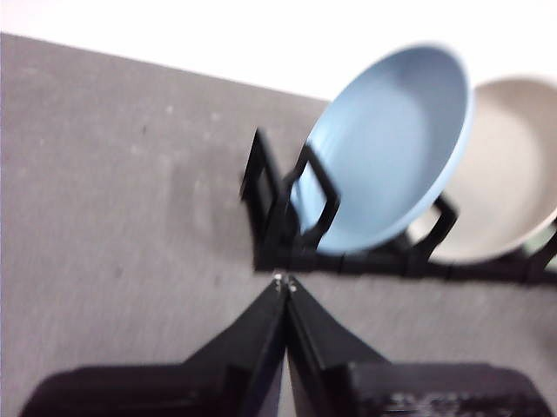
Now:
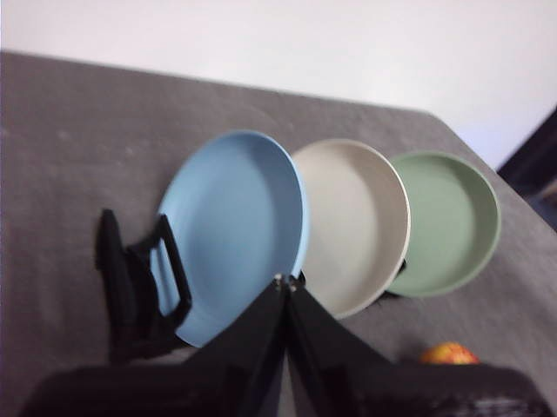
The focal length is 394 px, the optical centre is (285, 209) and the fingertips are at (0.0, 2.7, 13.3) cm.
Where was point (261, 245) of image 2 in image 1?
[406, 175]
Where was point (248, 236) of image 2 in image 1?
[391, 167]
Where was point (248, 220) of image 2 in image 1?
[394, 146]
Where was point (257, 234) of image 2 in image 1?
[402, 164]
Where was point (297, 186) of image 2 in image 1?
[465, 100]
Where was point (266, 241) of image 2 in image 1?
[413, 171]
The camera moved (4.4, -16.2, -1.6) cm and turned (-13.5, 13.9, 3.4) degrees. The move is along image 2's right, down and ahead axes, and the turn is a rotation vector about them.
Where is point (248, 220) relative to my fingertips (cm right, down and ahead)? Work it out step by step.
Match in image 1: (394, 146)
Lens distortion: small
With the camera's turn undone = (394, 146) rotated by (13.5, -13.9, -3.4) degrees = (293, 45)
Shift in y = 45 - 220 = -175 px
Pixels from centre = 45 - 209 = -164 px
Depth = (focal length * move down - pixels from centre * move ahead) / shift = (394 * (-16.2) - (-164) * (-1.6)) / (-175) = (-6382.8 - 262.4) / (-175) = -6645.2 / (-175) = 38.0 cm
Right of the camera = (x - centre x) * depth / focal length = (248 - 285) * 38.0 / 394 = -3.6 cm
Down from the camera = (y - centre y) * depth / focal length = (220 - 209) * 38.0 / 394 = 1.1 cm
Offset = (right, down, depth) - fingertips = (-3.6, 1.1, 38.0) - (0.0, 2.7, 13.3) = (-3.6, -1.6, 24.7) cm
Would closing now pinch that exact spot? no
